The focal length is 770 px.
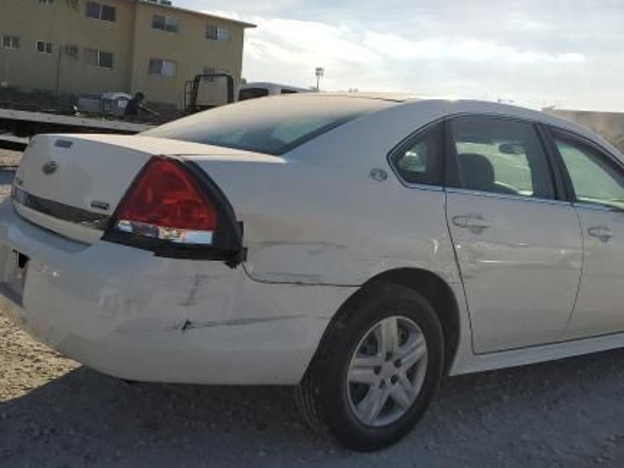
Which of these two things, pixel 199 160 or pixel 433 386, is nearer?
pixel 199 160

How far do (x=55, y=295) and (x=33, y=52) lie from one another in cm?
4080

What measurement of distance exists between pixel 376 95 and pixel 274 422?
1731 mm

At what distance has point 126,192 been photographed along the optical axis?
117 inches

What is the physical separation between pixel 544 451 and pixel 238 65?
4575 centimetres

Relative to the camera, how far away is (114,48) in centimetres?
4331

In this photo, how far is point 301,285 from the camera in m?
3.07

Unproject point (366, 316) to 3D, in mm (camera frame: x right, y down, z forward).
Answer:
(233, 348, 3262)

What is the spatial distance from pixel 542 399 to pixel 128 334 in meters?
2.56

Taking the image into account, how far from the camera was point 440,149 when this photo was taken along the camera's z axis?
3678 millimetres

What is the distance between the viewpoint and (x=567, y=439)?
12.5ft

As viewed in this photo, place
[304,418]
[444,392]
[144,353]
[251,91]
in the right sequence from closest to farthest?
[144,353] < [304,418] < [444,392] < [251,91]

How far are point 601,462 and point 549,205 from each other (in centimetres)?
133

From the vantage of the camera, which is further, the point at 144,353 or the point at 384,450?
the point at 384,450

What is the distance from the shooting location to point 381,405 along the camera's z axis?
3.47 metres

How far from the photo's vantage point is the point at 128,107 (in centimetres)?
1848

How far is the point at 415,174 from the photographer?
3.52m

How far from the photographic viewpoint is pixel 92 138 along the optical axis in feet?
11.0

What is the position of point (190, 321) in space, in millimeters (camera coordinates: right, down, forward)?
(-446, 325, 2875)

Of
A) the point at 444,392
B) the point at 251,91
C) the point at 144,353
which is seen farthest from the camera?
the point at 251,91

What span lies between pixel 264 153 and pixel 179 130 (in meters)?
0.82

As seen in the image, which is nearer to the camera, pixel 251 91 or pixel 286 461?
pixel 286 461

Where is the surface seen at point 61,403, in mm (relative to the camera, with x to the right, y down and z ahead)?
(-1193, 811, 3731)
